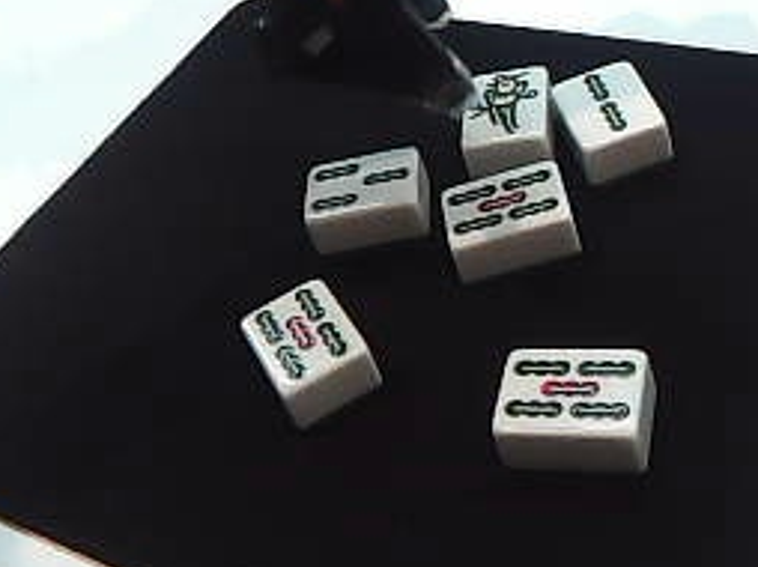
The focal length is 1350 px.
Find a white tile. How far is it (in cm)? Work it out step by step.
Position in the image: (314, 356)
Edges: (270, 375), (353, 328)
Apparent size = √((353 − 270)² + (375 − 328)²) = 95 px
Real size ≈ 3.1 cm
Depth = focal length × real size / apparent size = 1350 × 3.1 / 95 = 44.1 cm
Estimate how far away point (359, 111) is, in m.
0.576
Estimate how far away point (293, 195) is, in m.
0.546
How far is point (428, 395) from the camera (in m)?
0.446
